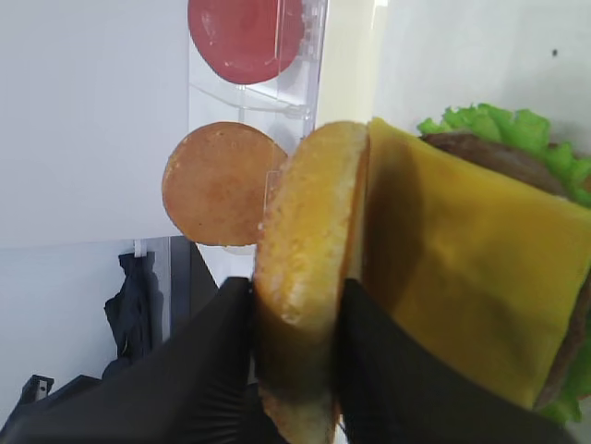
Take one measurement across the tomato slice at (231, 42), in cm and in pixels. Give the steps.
Actual size: about 7.4 cm
Endpoints: (193, 42), (300, 42)
Size in pixels = 300 - 193 = 107 px
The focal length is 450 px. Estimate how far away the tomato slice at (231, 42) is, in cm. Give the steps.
Depth = focal length * actual size / size in pixels = 450 * 7.4 / 107 = 31.1 cm
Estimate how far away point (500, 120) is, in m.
0.143
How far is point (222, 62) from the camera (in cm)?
30.7
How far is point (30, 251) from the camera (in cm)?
129.7
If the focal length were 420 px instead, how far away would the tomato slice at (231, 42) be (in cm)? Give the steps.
Depth = focal length * actual size / size in pixels = 420 * 7.4 / 107 = 29.0 cm
